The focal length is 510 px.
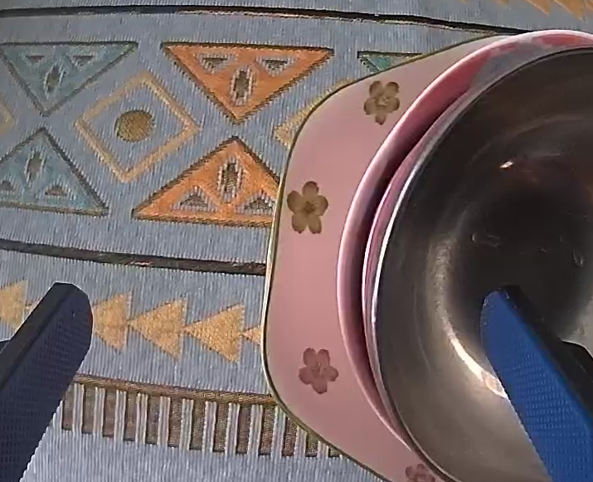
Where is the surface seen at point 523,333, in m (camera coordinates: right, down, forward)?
(0.046, 0.021, 0.097)

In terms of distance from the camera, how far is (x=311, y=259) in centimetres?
18.1

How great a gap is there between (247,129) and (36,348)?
163 mm

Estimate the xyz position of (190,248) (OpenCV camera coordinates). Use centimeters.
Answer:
(-4.7, 0.4, 22.7)

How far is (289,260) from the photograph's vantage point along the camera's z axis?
0.180 m

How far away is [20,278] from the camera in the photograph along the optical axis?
22.0 cm

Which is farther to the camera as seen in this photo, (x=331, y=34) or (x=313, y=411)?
(x=331, y=34)

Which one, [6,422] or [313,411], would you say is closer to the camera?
[6,422]

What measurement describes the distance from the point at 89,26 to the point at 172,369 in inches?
6.91

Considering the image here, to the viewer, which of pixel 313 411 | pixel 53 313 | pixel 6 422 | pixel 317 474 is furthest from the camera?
pixel 317 474

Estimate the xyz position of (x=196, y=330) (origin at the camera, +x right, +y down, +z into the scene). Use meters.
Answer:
(-0.044, 0.041, 0.224)

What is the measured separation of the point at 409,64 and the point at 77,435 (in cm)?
22.0

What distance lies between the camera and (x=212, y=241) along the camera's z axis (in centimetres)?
22.7

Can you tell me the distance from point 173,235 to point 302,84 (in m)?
0.093

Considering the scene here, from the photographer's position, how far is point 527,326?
0.320 ft

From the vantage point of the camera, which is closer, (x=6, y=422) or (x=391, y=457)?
(x=6, y=422)

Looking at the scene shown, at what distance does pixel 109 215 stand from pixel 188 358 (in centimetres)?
7.5

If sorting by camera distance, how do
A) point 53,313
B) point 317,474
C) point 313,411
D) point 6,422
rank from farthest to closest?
1. point 317,474
2. point 313,411
3. point 53,313
4. point 6,422

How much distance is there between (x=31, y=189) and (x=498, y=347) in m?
0.213

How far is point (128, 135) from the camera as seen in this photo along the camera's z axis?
0.229m

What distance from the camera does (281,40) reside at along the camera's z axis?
0.777ft

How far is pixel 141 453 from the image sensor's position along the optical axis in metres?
0.217

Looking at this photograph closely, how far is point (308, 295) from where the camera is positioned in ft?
0.587
